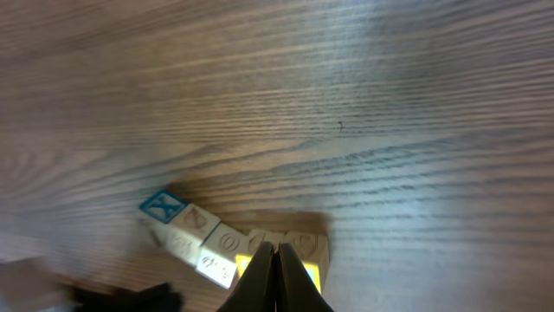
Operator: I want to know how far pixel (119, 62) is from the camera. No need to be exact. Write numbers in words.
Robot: Twenty centimetres.
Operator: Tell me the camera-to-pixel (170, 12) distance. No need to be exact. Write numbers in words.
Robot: Seventeen centimetres.
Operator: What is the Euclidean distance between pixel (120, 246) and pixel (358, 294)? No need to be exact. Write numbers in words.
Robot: Twenty-five centimetres.
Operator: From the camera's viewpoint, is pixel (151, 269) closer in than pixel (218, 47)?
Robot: No.
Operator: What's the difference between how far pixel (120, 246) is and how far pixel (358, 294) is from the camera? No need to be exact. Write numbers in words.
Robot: Ten centimetres.
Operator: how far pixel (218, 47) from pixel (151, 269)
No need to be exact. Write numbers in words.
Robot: Twenty-five centimetres.
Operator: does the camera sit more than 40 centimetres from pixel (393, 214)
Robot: No.
